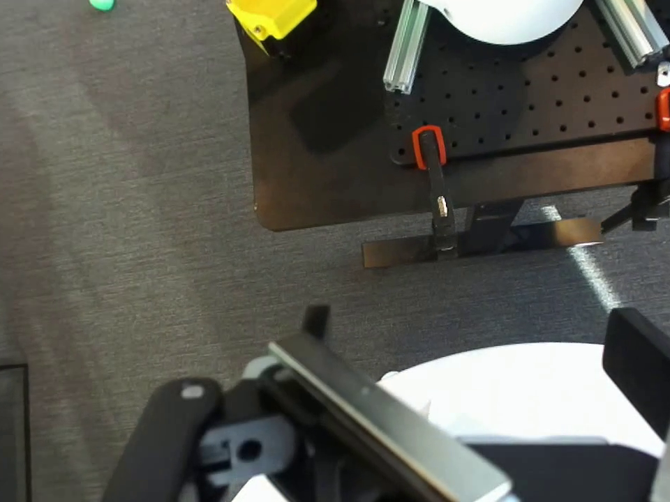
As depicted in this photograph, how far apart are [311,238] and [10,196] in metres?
1.026

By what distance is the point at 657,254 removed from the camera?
4.174ft

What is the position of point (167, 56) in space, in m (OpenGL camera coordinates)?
(-0.536, 0.631, -1.705)

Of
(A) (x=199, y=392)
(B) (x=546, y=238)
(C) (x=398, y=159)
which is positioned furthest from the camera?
(B) (x=546, y=238)

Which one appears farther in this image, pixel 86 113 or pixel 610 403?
pixel 86 113

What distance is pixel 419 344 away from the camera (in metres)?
1.378

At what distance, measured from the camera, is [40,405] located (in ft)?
5.300

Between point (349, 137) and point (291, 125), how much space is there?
0.215 feet

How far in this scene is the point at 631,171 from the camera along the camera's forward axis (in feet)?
1.516

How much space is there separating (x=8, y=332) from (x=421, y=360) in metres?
1.285

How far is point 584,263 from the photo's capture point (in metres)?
1.307

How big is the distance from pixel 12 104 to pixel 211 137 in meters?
0.725

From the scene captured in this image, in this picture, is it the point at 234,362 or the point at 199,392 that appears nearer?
the point at 199,392

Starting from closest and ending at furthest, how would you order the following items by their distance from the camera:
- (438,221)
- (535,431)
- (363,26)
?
(438,221), (363,26), (535,431)

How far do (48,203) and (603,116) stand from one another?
1.711m

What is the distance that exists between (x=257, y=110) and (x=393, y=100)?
0.150 meters

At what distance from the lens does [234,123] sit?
5.296 feet

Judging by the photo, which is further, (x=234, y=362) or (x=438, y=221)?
(x=234, y=362)

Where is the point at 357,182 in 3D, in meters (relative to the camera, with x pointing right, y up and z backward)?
(0.024, 0.070, -0.524)

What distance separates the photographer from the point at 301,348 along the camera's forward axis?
0.361 feet

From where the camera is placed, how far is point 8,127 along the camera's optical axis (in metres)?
1.792

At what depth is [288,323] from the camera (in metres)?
1.474

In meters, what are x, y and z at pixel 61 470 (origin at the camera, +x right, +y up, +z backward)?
(-0.797, -0.645, -1.566)
